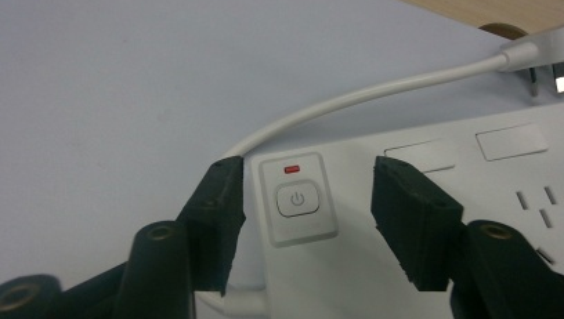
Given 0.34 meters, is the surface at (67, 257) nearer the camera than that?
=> yep
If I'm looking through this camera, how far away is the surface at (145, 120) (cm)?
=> around 17.4 centimeters
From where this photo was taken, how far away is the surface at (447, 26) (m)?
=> around 0.190 meters
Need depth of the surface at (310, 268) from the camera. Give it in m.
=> around 0.122 meters
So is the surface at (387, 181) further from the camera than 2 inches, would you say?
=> yep
